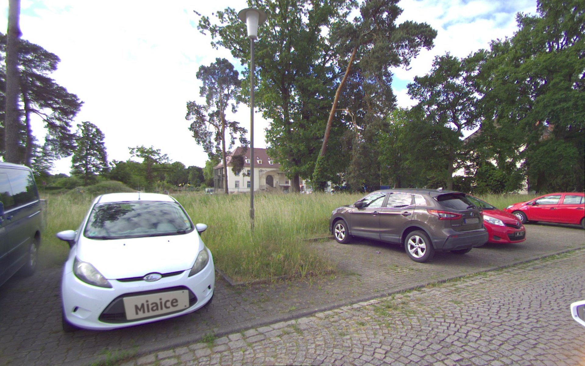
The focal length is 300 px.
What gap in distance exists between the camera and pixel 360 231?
320 inches

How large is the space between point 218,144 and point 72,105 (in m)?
19.6

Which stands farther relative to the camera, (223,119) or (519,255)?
(223,119)

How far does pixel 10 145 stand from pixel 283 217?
13307 mm

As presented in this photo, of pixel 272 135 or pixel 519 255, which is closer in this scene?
pixel 519 255

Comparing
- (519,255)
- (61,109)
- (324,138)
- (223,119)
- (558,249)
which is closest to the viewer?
(519,255)

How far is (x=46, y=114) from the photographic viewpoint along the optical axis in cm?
3807

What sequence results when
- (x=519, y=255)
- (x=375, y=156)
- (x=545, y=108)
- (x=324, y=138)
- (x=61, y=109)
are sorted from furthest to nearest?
(x=375, y=156) → (x=61, y=109) → (x=545, y=108) → (x=324, y=138) → (x=519, y=255)

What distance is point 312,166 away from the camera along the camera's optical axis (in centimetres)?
3596

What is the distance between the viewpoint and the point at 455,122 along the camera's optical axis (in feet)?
119

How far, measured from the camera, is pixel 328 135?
32679 millimetres

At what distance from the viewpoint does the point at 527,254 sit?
7.23m

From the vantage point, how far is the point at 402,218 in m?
6.93

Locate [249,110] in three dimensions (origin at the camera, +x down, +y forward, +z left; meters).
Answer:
(-1.58, 6.63, 0.99)

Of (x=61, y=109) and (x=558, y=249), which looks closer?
(x=558, y=249)

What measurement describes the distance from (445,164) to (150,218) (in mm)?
42673

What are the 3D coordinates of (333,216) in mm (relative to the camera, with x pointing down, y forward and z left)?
(918, 9305, -1207)

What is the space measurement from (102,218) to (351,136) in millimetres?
28577

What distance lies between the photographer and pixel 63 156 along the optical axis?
40215 millimetres

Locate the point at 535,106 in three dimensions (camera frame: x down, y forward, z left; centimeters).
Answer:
(-909, 3628, -2916)

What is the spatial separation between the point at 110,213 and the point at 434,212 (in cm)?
626

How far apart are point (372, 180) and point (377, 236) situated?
174 feet

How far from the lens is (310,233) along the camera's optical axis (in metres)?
9.37
